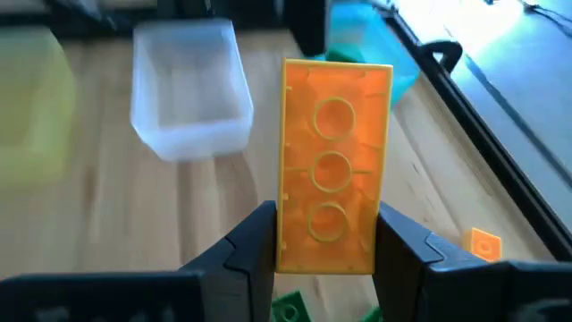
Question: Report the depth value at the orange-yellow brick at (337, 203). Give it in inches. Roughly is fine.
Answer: 3 inches

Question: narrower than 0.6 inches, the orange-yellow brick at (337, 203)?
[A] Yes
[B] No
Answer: [B]

